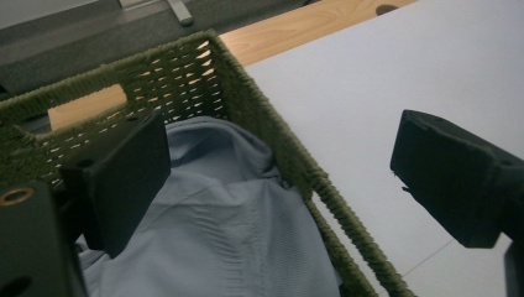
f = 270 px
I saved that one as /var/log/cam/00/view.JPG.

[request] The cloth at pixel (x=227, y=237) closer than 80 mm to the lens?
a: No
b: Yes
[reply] a
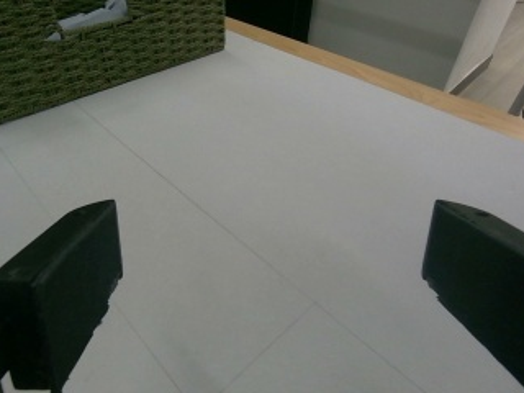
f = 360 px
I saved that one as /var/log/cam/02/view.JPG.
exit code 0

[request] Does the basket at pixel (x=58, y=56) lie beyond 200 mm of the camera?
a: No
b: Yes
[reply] b
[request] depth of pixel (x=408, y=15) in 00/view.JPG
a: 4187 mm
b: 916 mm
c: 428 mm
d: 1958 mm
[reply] c
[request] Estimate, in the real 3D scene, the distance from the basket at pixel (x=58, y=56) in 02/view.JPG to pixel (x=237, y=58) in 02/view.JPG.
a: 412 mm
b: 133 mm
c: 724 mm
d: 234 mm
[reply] d
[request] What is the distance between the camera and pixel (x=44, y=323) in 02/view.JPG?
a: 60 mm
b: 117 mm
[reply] a
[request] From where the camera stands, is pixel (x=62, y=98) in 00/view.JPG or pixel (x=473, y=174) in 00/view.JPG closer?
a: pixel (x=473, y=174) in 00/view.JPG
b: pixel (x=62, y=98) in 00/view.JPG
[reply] a
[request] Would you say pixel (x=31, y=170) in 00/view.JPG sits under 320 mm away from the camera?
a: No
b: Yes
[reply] b
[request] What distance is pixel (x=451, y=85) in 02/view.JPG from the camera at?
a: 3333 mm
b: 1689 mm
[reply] b
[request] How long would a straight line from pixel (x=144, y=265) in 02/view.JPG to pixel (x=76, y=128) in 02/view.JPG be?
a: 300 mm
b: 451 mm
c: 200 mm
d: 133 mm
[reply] c
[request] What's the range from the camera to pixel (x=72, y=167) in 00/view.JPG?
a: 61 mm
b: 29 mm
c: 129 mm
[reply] a
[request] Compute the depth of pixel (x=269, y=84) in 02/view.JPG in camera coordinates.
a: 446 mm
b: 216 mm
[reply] a
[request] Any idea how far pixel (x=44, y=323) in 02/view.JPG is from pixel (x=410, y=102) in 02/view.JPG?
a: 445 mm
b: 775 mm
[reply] a
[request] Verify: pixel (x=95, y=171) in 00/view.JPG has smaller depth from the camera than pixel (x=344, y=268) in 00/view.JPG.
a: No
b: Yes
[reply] b
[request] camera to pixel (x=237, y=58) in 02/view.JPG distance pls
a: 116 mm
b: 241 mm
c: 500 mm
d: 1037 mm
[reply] c
